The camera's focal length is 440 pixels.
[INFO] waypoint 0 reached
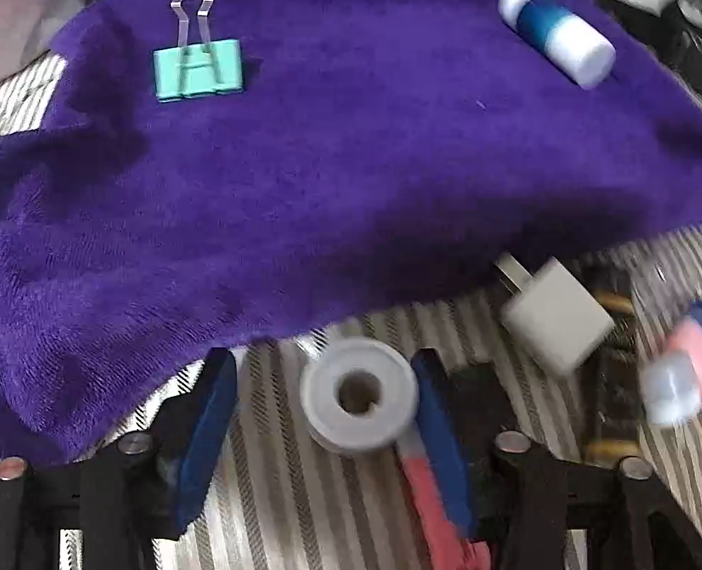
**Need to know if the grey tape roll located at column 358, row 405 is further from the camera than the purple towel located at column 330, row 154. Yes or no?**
no

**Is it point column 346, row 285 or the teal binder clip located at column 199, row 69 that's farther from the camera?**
teal binder clip located at column 199, row 69

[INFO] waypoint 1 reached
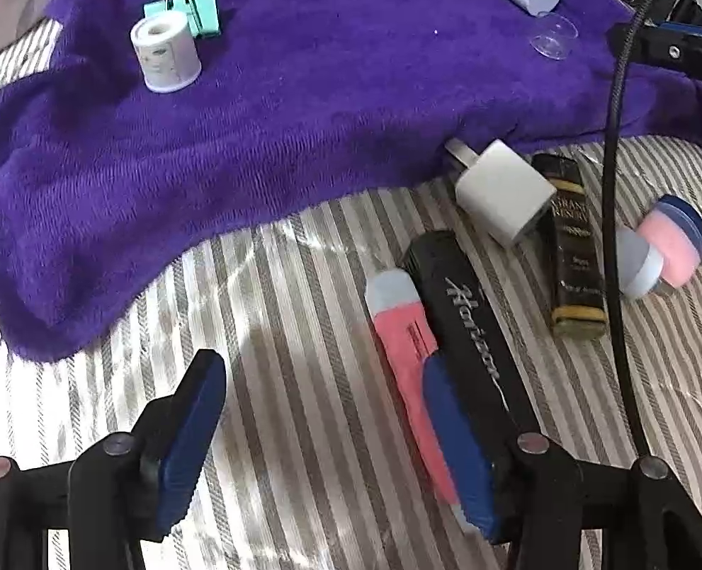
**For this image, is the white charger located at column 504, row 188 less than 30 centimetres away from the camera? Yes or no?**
yes

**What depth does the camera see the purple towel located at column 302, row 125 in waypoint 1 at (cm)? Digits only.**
13.0

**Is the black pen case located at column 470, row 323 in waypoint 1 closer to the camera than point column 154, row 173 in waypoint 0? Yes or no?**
yes

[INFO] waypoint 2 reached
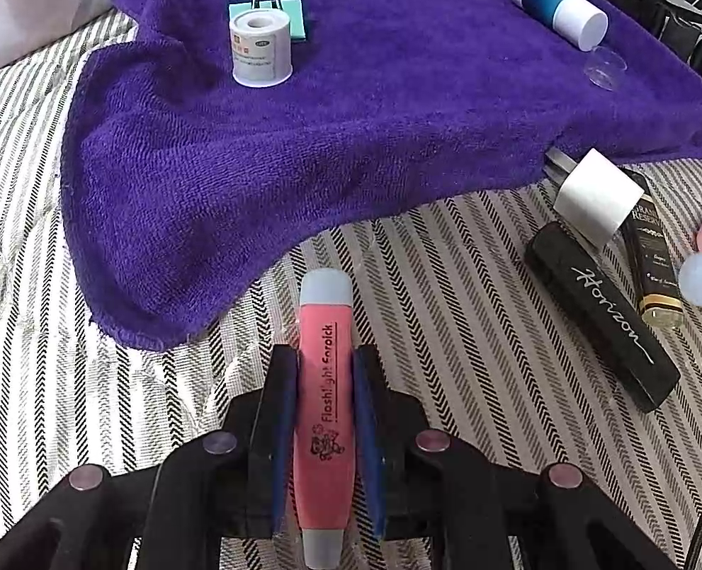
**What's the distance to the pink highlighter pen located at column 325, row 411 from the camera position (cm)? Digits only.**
11.2

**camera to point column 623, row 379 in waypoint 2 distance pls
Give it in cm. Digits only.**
12.8

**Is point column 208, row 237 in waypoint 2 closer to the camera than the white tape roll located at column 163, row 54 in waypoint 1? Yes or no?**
yes

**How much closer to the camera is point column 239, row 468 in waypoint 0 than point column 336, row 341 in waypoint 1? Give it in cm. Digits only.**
2.6

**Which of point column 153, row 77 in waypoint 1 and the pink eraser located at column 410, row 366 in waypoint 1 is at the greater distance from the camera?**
point column 153, row 77 in waypoint 1

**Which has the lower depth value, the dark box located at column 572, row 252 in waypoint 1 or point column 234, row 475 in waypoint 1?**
point column 234, row 475 in waypoint 1

